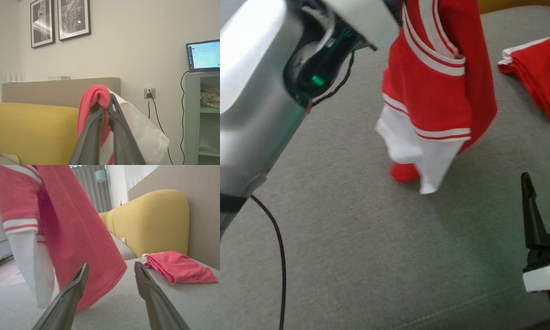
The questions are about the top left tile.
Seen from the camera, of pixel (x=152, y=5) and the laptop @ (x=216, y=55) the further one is pixel (x=152, y=5).
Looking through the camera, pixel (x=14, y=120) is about 75.9 cm away.
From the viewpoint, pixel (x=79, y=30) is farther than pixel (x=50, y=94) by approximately 16.7 cm.
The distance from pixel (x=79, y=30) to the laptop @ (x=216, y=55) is 119.0 cm.
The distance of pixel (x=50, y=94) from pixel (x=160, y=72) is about 101.2 cm.
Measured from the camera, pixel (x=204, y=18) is 83.7 cm away.
